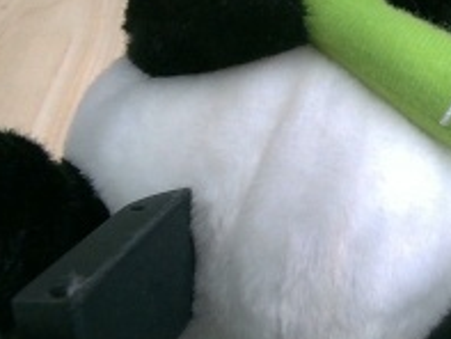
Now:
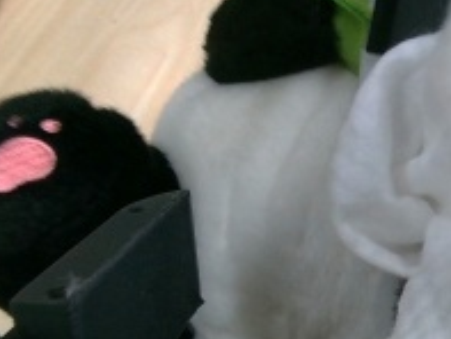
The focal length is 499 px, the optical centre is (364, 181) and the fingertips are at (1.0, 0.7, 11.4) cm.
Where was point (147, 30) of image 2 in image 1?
[46, 13]
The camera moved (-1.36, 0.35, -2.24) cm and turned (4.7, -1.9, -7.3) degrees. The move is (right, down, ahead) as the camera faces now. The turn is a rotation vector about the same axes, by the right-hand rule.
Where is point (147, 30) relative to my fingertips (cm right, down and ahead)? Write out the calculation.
Same point in image 1: (46, 13)
Lens distortion: small
Without the rotation = (46, 13) rotated by (-4.7, 1.9, 7.3) degrees = (97, 24)
Disparity in x = 97 - 147 = -50 px
Pixels from centre = 97 - 364 = -267 px
Depth = (focal length · move right - pixels from centre · move ahead) / disparity = (499 · (-1.36) - (-267) · (-2.24)) / (-50) = (-678.64 - 598.08) / (-50) = -1276.72 / (-50) = 25.5 cm
Right of the camera = (x - centre x) · depth / focal length = (147 - 364) · 25.5 / 499 = -11.1 cm
Down from the camera = (y - centre y) · depth / focal length = (30 - 181) · 25.5 / 499 = -7.7 cm
From the fingertips = (right, down, depth) - fingertips = (-11.1, -7.7, 25.5) - (1.0, 0.7, 11.4) = (-12.1, -8.4, 14.1) cm
Between the fingers? no
